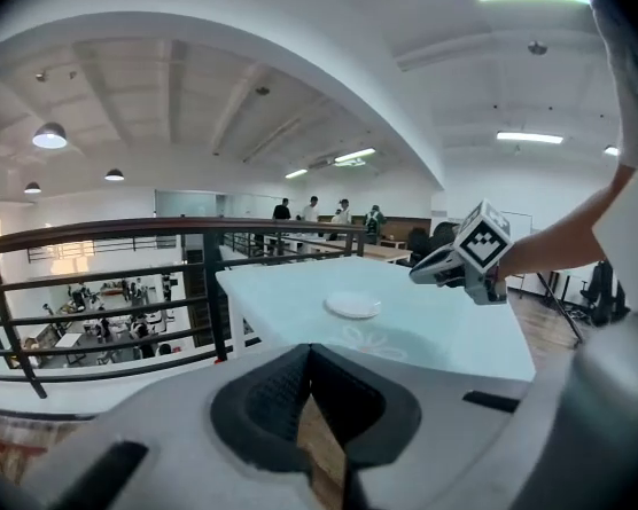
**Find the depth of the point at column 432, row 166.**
268.5 cm.

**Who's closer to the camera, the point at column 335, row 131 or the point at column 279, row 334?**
The point at column 279, row 334.

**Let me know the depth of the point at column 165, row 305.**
63.5 cm.

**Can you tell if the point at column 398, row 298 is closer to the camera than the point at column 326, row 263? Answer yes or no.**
Yes.

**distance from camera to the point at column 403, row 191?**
455.8 cm.

